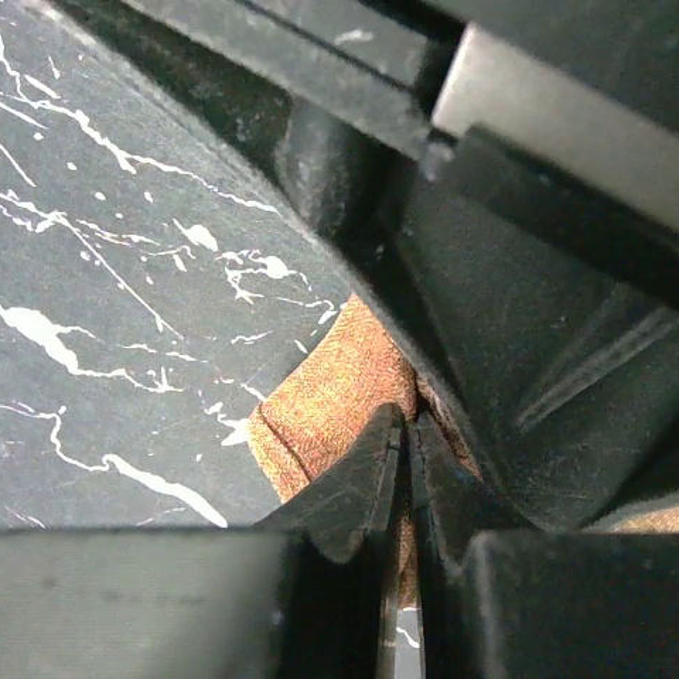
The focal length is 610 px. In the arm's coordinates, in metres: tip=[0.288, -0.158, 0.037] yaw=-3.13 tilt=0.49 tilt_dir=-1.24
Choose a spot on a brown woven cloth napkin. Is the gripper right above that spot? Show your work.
Brown woven cloth napkin: at (352, 378)
Going straight down, the gripper lands at: (421, 373)
Gap right in the picture ~ -0.013 m
Gap up in the picture ~ 0.010 m
Picture right, in the arm's axes = (cos(yaw), sin(yaw)) = (cos(-3.13), sin(-3.13)) = (-1.000, -0.012)
Picture up, in the arm's axes = (-sin(yaw), cos(yaw)) = (0.012, -1.000)
Move = gap right * picture right + gap up * picture up = -0.013 * (-1.000, -0.012) + 0.010 * (0.012, -1.000) = (0.013, -0.010) m
Target = tip + move = (0.288, -0.158) + (0.013, -0.010) = (0.301, -0.168) m
Length of the move = sqrt(0.013**2 + (-0.010)**2) = 0.016 m
Lined up (within 0.02 m)? 0.016 < 0.02, so yes
